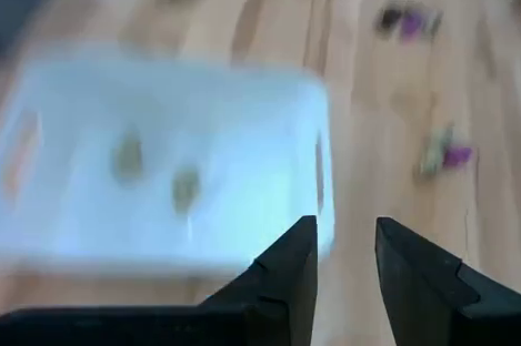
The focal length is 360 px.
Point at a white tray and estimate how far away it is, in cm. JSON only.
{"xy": [224, 120], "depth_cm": 30.4}
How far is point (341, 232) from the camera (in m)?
0.304
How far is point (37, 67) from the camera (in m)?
0.224
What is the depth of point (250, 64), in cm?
35.9
